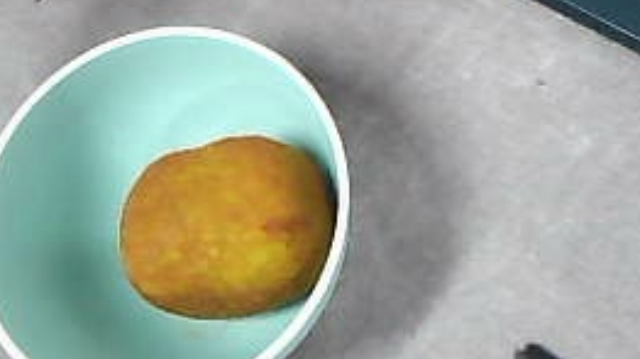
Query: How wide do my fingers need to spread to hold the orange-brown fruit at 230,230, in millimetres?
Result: 68
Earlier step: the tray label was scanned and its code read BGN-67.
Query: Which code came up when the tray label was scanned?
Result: BGN-67
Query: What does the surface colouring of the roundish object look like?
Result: It is mottled, with uneven patches of orange-brown and yellow.
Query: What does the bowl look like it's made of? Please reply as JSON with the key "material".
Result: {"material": "plastic or glazed ceramic"}
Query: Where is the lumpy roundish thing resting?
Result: It is resting inside the bowl.
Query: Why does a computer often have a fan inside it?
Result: The fan moves air over hot parts to keep them from overheating.
